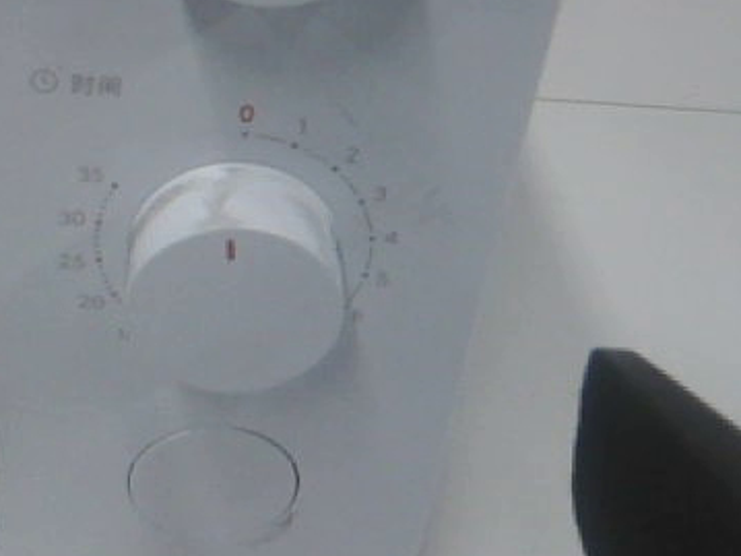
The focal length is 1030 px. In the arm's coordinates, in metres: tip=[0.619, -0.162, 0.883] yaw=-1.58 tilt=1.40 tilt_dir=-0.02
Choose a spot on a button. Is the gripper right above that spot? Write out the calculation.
Button: pixel (215, 488)
Where the gripper would land: below the picture
Error right in the picture ≈ -0.005 m
Error up in the picture ≈ 0.056 m
Picture right, in the arm's axes = (cos(yaw), sin(yaw)) = (cos(-1.58), sin(-1.58)) = (-0.009, -1.000)
Picture up, in the arm's axes = (-sin(yaw), cos(yaw)) = (1.000, -0.009)
Move = error right × picture right + error up × picture up = -0.005 × (-0.009, -1.000) + 0.056 × (1.000, -0.009) = (0.056, 0.004) m
New position = tip + move = (0.619, -0.162) + (0.056, 0.004) = (0.675, -0.158) m
Length of the move = √(0.056² + 0.004²) = 0.056 m
Lined up (within 0.02 m)? 0.056 ≥ 0.02, so no
